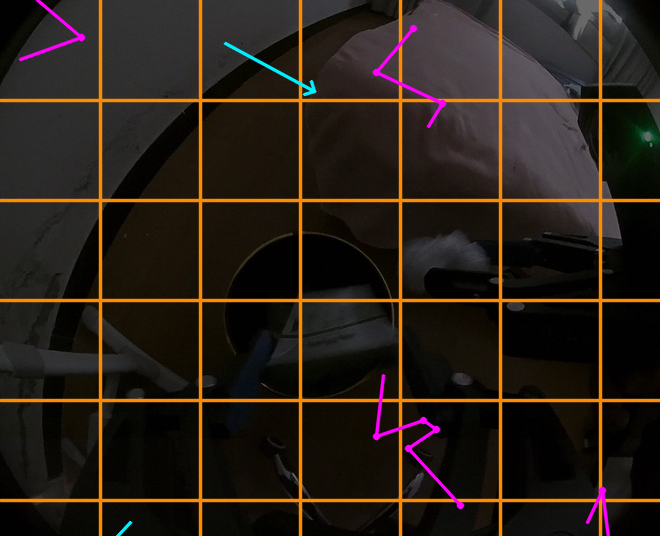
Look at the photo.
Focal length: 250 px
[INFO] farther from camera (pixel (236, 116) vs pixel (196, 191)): pixel (236, 116)
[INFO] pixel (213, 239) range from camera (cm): 59.1
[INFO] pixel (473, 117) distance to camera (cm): 28.2
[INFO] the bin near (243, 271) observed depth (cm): 33.7
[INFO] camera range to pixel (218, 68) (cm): 63.5
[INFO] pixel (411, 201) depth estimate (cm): 32.5
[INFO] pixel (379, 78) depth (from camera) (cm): 26.2
